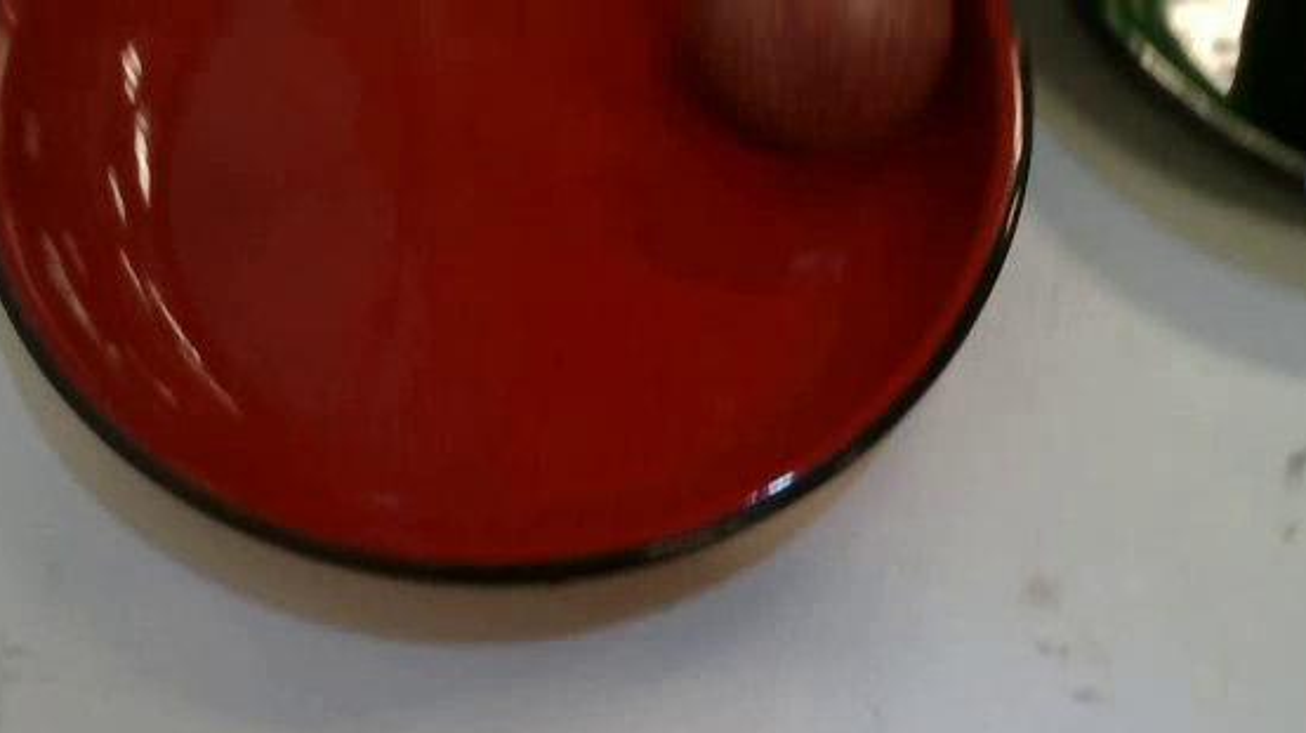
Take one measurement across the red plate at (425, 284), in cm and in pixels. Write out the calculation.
Real size: about 21.3 cm
Edge pixels: (1, 289), (988, 289)
Apparent size = 988 - 1 = 987 px
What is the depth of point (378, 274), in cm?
35.2
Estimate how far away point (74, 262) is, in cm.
32.5
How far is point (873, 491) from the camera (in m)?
0.345
